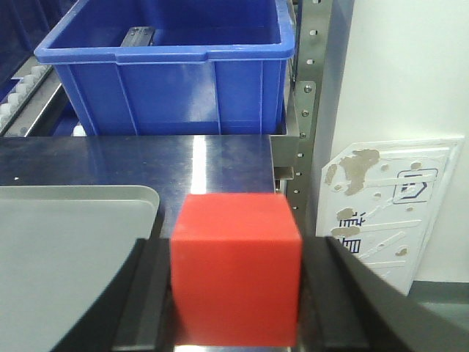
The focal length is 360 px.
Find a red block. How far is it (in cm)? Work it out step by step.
Location: (237, 241)
Edges: (171, 269), (300, 269)
Size in pixels = 300 - 171 = 129 px
Actual size: about 3.3 cm
Depth = focal length * actual size / size in pixels = 360 * 3.3 / 129 = 9.2 cm
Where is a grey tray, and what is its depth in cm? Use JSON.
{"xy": [69, 236], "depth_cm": 39.3}
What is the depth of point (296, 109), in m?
0.69
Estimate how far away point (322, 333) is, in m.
0.07
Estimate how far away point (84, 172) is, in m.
0.50
